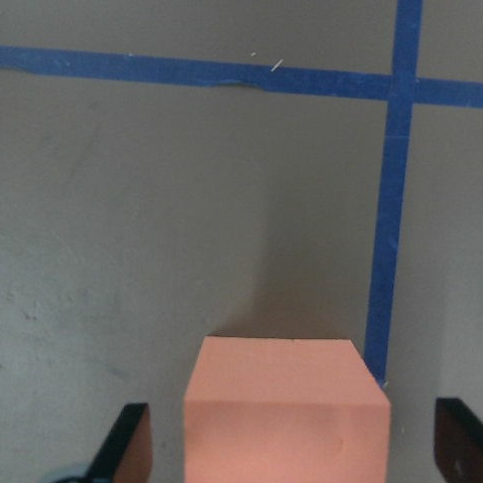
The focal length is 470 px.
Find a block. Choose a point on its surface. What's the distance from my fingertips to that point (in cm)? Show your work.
Where the fingertips would meet: pixel (289, 411), depth ≈ 16.0 cm
Block: pixel (280, 410), depth ≈ 13.6 cm
Forward = object depth - fingertip depth = 13.6 - 16.0 = -2.4 cm
Right of the fingertips ≈ -0.5 cm
Down from the fingertips ≈ -0.9 cm
Distance = √(forward² + right² + down²) = √((-2.4)² + (-0.5)² + (-0.9)²) = 2.6 cm
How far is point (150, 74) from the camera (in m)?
0.182
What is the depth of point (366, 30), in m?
0.180
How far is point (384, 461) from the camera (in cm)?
13.7
